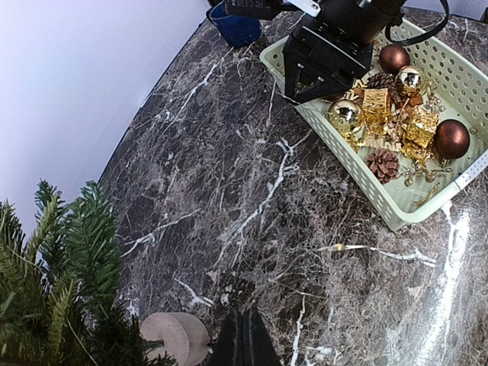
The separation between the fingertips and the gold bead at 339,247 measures 21.5 cm.
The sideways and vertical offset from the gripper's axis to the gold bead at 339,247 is 11.2 cm to the right and 9.0 cm down.
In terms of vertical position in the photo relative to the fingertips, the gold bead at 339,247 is further up.
